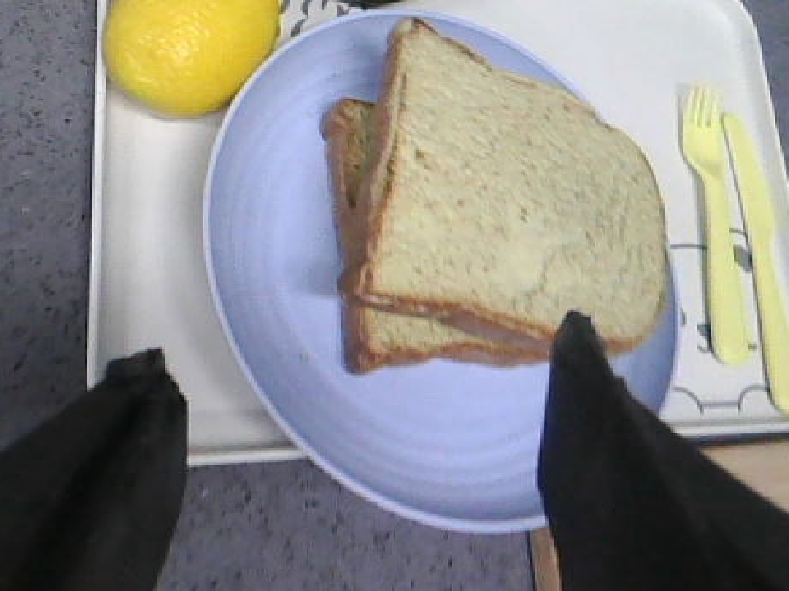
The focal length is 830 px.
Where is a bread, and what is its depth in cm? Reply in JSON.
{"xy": [513, 210], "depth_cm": 32.1}
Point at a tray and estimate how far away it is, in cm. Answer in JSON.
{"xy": [634, 31], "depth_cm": 47.8}
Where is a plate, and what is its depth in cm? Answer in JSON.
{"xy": [435, 440], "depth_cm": 33.4}
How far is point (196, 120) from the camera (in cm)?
34.7
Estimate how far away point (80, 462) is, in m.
0.083
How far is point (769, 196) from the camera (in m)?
0.481
